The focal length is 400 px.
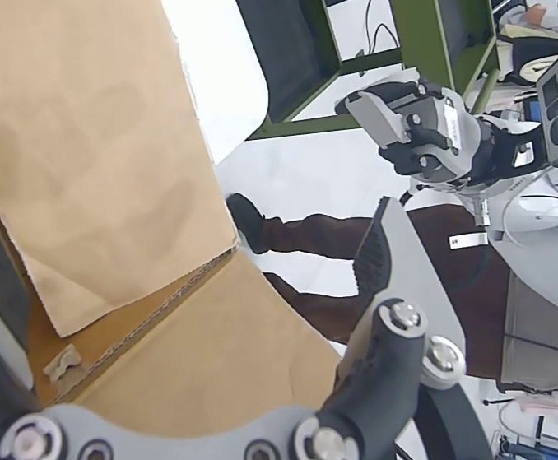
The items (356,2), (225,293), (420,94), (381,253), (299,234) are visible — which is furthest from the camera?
(356,2)

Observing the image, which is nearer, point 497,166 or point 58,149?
point 58,149

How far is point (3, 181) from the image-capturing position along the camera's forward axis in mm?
164

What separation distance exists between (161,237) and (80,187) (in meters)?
0.055

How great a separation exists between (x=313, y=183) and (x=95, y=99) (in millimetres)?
1651

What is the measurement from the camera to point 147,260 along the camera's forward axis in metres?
0.219

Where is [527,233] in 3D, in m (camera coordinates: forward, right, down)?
(0.431, 0.234, 0.002)

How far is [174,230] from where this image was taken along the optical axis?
0.224 meters

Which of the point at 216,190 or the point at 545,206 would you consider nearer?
the point at 216,190

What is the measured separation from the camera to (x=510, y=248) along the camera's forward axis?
451 mm

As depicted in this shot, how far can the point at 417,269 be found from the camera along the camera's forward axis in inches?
4.17

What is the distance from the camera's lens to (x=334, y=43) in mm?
955

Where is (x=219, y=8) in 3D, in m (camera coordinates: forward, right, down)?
(0.446, -0.067, -0.267)

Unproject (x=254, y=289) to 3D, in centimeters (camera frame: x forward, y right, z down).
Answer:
(24.5, -1.5, 3.5)

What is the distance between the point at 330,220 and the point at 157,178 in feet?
3.426

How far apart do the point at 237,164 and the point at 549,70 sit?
1.213m

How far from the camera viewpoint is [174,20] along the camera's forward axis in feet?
1.289

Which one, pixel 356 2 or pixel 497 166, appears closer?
pixel 497 166

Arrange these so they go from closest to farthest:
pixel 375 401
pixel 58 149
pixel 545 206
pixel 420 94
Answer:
pixel 375 401 < pixel 58 149 < pixel 420 94 < pixel 545 206

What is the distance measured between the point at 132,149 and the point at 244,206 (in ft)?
3.852

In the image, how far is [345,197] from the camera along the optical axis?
6.516 feet

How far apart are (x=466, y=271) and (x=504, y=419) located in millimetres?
4328

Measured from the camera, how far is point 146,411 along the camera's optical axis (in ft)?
0.616
